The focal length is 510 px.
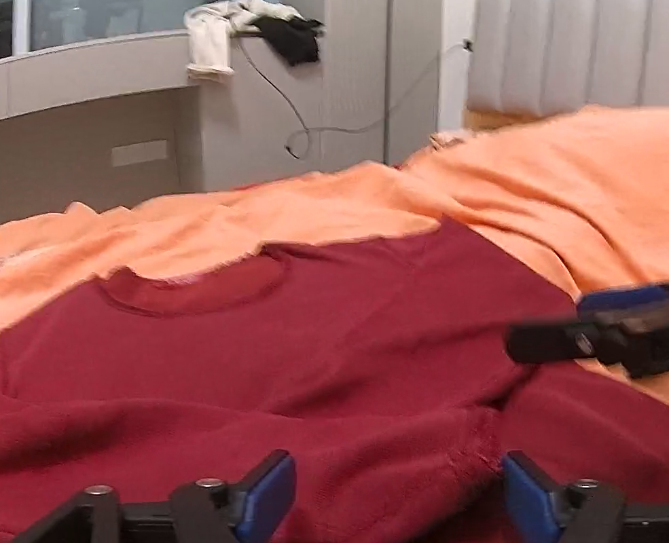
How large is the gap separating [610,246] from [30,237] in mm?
1048

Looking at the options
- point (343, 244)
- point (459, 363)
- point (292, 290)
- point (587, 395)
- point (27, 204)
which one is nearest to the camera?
point (587, 395)

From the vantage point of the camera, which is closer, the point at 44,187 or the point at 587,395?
the point at 587,395

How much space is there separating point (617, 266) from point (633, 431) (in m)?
0.288

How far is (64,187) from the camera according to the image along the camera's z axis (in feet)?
6.486

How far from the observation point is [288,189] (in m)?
0.690

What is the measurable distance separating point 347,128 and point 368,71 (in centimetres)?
25.2

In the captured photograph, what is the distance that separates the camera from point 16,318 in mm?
379

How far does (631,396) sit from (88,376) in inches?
12.32

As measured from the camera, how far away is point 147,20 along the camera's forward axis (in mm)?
2213

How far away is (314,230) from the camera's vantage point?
1.816 feet

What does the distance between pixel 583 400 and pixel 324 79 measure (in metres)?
1.823

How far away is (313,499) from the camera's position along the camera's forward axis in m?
0.169

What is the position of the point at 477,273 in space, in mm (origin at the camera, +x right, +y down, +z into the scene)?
(115, 1, 404)

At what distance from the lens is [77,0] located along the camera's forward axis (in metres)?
1.989

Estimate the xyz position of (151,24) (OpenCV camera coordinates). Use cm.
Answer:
(-94.2, -125.3, 223.1)

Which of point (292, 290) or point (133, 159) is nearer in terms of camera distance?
point (292, 290)

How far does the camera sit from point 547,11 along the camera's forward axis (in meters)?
1.250

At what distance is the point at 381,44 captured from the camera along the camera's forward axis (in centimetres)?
192.3

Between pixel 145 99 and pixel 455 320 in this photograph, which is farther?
pixel 145 99

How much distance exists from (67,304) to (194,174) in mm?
1632

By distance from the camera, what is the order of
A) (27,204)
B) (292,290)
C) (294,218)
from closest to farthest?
(292,290)
(294,218)
(27,204)

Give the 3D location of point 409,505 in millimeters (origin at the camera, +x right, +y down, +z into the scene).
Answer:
(25, 81, 162)
